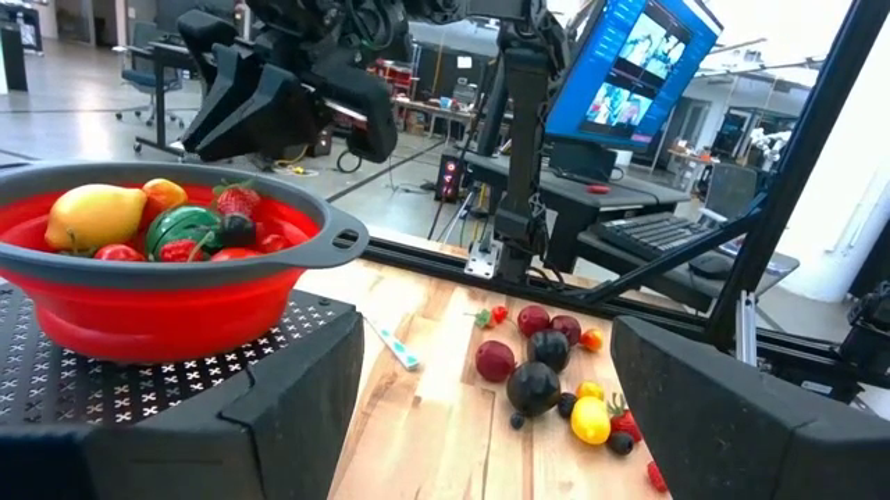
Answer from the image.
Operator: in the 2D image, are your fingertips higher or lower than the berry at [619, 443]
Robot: higher
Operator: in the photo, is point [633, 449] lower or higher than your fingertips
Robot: lower
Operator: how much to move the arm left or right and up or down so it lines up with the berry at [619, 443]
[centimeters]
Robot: right 16.5 centimetres, then down 28.8 centimetres
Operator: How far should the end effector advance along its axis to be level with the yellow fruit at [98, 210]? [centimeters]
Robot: 17.5 centimetres
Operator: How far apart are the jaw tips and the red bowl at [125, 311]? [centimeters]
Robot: 19.1 centimetres
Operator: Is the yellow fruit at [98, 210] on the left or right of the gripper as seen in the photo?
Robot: left
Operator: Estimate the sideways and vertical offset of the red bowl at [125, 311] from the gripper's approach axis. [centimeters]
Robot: left 16.2 centimetres, then down 4.2 centimetres
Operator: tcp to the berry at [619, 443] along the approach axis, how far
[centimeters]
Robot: 27.3 centimetres
